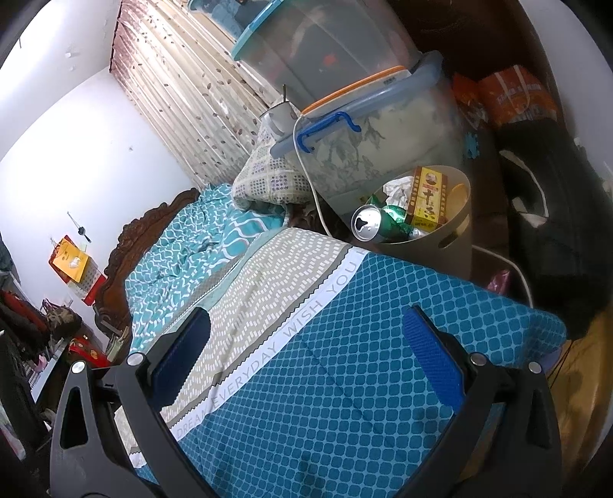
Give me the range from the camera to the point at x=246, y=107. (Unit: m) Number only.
1.29
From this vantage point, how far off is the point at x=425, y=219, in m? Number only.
0.30
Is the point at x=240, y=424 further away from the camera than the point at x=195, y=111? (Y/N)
N.
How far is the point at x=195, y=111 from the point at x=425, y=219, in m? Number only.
1.90
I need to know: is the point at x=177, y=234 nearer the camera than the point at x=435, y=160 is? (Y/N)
N.
